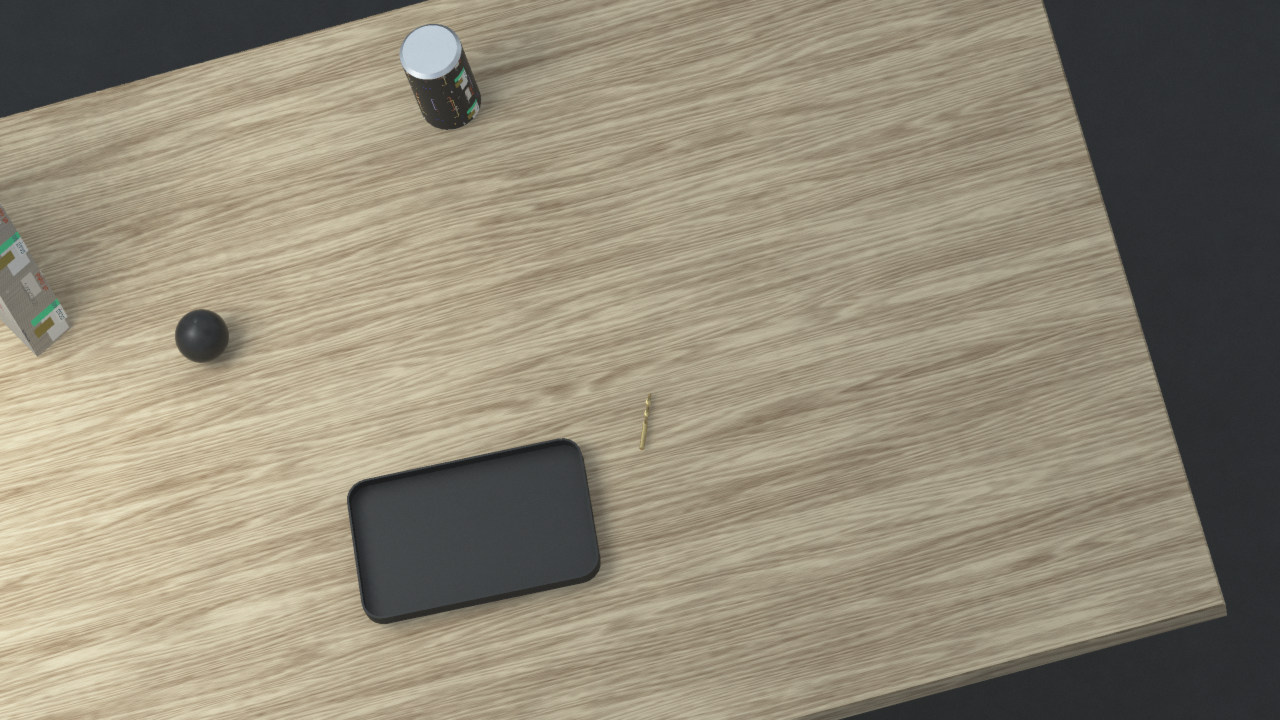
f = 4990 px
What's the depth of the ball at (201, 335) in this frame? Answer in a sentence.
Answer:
The photo places the ball at (201, 335) at a depth of 17.0 feet.
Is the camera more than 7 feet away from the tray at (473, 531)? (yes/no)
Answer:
yes
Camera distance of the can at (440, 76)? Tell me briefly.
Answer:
The can at (440, 76) sits 17.1 feet from the camera.
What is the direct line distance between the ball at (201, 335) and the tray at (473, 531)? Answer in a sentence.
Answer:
Going straight from the ball at (201, 335) to the tray at (473, 531) covers 1.2 feet.
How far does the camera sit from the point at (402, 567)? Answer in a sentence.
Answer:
From the viewpoint of this photo, the point at (402, 567) is 16.7 feet away.
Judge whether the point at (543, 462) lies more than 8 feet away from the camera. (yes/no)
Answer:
yes
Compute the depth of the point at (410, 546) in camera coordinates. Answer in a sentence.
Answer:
The photo places the point at (410, 546) at a depth of 16.8 feet.
